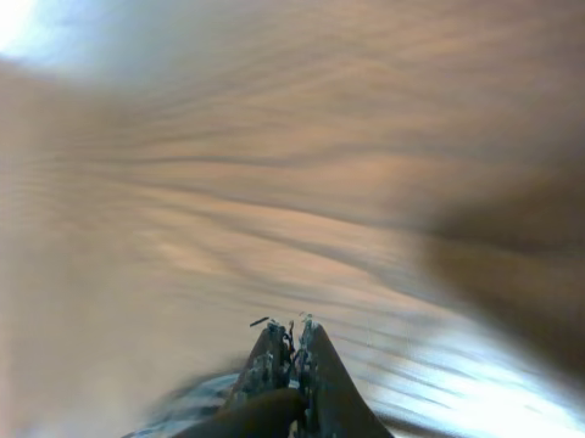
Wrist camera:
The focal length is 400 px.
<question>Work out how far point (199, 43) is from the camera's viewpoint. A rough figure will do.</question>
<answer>Looks like 24 cm.</answer>
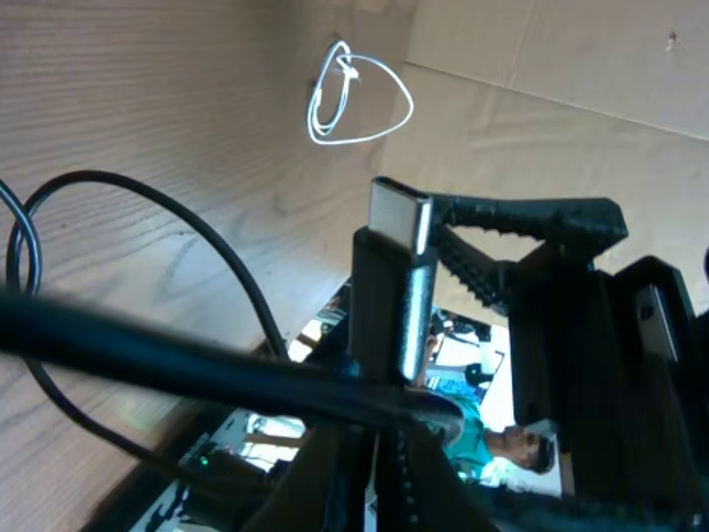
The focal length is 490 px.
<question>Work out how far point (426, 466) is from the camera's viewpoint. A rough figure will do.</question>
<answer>Looks like 7 cm.</answer>
